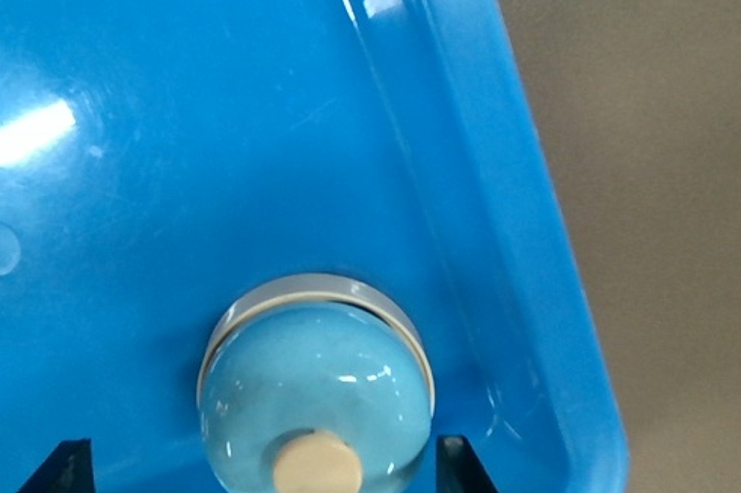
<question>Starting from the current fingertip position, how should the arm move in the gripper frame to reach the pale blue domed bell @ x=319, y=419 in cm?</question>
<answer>Relative to the gripper's fingertips, the pale blue domed bell @ x=319, y=419 is positioned 1.4 cm right, 2.1 cm up and 2.9 cm back.</answer>
